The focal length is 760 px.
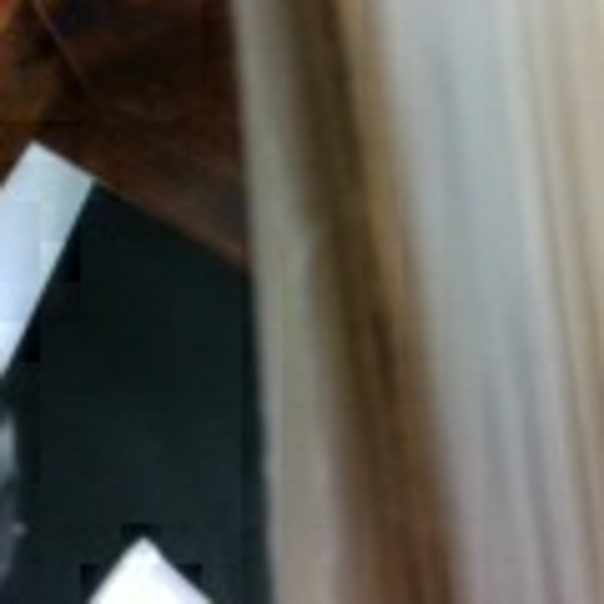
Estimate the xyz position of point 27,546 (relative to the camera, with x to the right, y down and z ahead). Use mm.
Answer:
(-214, 158, 553)

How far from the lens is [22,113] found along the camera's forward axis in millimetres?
306

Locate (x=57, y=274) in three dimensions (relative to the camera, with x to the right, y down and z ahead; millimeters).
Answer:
(-176, -34, 502)

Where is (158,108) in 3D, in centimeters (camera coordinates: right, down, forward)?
(-7.1, -9.2, 32.3)

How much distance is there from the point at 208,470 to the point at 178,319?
0.413ft

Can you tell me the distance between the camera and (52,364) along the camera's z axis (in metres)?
0.529

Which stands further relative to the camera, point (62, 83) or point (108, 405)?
point (108, 405)

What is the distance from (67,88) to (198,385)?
0.817 feet

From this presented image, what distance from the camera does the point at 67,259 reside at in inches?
19.53

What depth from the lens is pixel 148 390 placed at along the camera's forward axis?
20.91 inches

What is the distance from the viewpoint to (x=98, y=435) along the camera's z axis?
1.790 feet

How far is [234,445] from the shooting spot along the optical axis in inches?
21.66

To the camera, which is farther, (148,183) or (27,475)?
(27,475)

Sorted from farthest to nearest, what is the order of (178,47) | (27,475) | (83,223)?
(27,475) > (83,223) > (178,47)

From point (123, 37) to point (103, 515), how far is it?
0.364m

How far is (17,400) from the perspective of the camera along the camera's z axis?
53.6cm

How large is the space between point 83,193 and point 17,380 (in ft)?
0.472

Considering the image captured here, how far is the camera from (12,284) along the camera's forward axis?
18.64 inches

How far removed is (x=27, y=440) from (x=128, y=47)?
335mm

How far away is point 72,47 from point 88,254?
0.208 meters

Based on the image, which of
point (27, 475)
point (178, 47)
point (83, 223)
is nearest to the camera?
point (178, 47)

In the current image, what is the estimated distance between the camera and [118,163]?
33.2 cm
